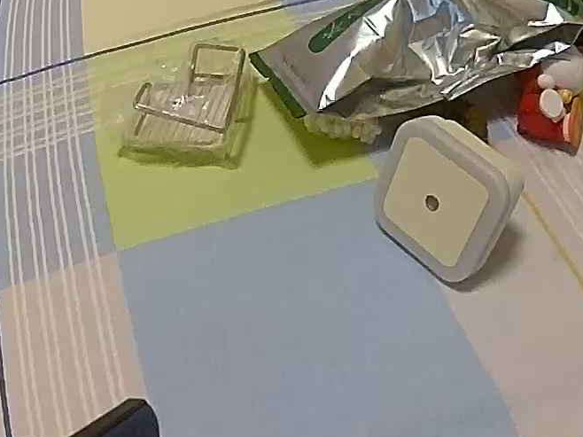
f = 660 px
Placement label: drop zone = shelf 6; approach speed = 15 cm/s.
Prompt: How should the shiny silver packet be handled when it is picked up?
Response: It should be gripped gently by a loose fold so that the thin material does not tear.

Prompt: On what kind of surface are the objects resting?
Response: On a checked, multicoloured cloth.

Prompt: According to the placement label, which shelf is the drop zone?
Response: The drop zone is shelf 6.

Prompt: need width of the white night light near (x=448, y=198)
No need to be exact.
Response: roughly 7 cm

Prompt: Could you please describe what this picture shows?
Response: The picture shows a white rounded-square device, a shiny foil bag, a small metal wire item in clear plastic and a partly visible red and white object on a checked cloth.

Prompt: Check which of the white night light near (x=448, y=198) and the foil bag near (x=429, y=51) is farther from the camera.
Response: The foil bag, by depth.

